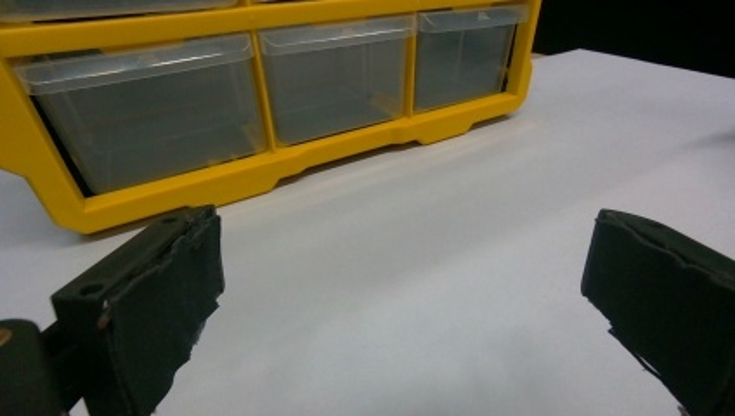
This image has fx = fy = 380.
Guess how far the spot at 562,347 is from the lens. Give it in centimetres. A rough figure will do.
I'd estimate 17 centimetres.
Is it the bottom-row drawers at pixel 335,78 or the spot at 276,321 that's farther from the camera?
The bottom-row drawers at pixel 335,78.
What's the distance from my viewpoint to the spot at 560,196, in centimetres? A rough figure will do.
26 centimetres or so.
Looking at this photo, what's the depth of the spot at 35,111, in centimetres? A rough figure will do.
Looks like 19 centimetres.
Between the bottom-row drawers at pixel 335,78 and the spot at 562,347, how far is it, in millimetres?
roughly 221 millimetres
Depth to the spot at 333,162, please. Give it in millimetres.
Estimated at 313 millimetres.
